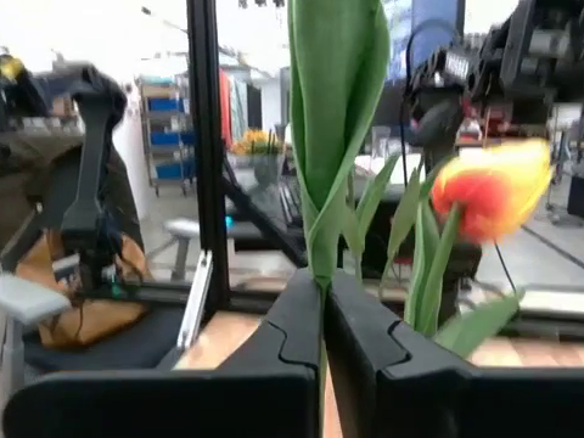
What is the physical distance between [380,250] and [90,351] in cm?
79.3

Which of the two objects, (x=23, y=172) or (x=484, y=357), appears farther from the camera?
(x=23, y=172)

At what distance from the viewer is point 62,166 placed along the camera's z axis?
112.8 centimetres

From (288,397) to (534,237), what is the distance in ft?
15.086

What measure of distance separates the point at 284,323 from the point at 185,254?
4.620 ft

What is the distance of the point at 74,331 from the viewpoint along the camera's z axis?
1017 millimetres

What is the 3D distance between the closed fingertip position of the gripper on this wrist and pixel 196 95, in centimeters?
53.3

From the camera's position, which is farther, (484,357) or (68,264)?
(68,264)

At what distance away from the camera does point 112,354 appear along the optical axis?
101.3 centimetres

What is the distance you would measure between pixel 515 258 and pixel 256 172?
310.8 centimetres

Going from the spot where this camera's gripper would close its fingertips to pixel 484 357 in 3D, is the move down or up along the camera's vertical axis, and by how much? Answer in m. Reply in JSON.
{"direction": "down", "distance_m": 0.169}

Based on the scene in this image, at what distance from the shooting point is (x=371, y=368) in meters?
0.062

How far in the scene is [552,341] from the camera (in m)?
0.571

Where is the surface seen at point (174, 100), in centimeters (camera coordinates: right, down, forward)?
(-153.0, -154.4, 510.9)

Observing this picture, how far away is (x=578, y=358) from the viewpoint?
537mm

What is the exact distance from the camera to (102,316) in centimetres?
108.1

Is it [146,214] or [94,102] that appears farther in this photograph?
[146,214]

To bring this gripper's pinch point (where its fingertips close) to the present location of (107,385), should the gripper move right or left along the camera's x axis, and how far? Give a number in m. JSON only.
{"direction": "left", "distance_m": 0.025}

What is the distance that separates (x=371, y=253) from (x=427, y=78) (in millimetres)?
448

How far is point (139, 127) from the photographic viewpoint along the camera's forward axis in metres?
4.612

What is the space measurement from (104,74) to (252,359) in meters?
0.784

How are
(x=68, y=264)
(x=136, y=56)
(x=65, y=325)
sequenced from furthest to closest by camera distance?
(x=136, y=56) > (x=68, y=264) > (x=65, y=325)

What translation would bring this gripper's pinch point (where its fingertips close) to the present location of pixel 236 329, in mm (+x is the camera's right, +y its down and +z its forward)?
(-95, 154, 511)

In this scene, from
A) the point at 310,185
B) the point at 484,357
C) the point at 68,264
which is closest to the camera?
the point at 310,185

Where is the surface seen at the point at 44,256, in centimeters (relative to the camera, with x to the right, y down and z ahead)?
(-70.6, 10.6, 110.1)

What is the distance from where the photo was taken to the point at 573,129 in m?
5.355

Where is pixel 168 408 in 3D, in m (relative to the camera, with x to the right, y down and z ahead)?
(-0.011, 0.017, 0.035)
